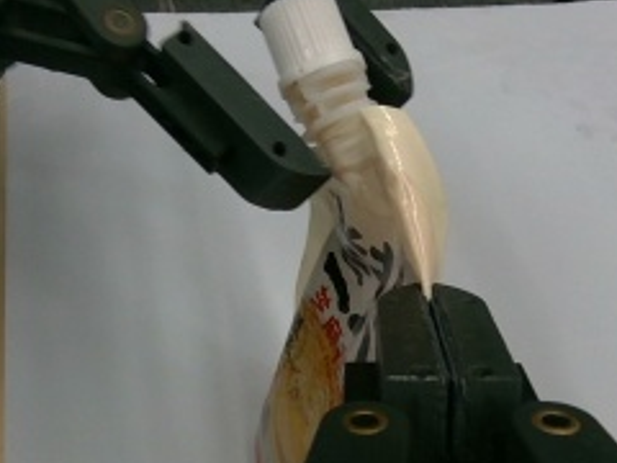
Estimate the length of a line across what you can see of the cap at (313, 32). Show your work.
Real span ≈ 1.3 cm
Opposite edges: (270, 50), (342, 21)
Span in pixels = √((342 - 270)² + (50 - 21)²) = 78 px
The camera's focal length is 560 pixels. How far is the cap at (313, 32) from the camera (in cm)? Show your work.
Distance = focal length · real span / span in pixels = 560 · 1.3 / 78 = 9.3 cm
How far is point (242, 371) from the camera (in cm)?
23.8
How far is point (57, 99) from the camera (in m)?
0.298
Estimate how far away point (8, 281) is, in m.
0.245
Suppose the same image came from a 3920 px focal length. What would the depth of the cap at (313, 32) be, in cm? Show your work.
Distance = focal length · real span / span in pixels = 3920 · 1.3 / 78 = 65.3 cm
